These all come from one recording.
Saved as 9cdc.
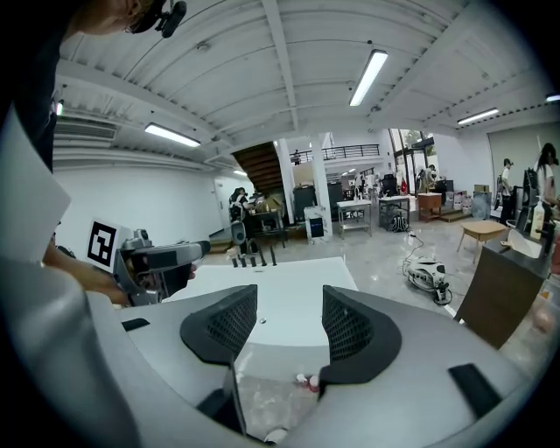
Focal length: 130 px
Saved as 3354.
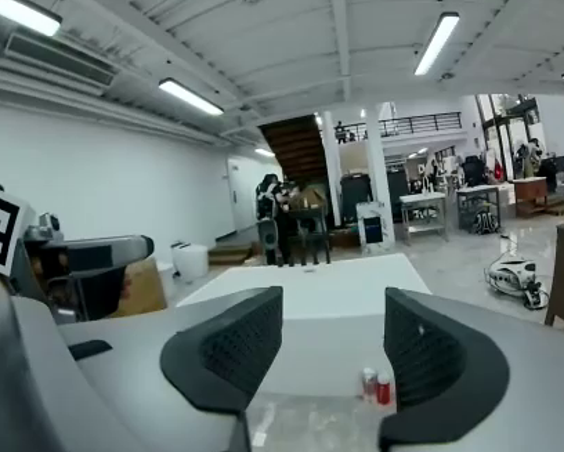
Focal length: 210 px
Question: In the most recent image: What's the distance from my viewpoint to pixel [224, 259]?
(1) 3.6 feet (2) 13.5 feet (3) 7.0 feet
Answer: 2

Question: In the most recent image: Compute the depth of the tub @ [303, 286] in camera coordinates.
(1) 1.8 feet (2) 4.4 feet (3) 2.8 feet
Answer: 2

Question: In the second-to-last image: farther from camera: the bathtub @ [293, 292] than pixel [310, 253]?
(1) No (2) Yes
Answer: 1

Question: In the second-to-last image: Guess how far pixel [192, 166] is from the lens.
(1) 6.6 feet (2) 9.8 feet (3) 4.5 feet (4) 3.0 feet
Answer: 2

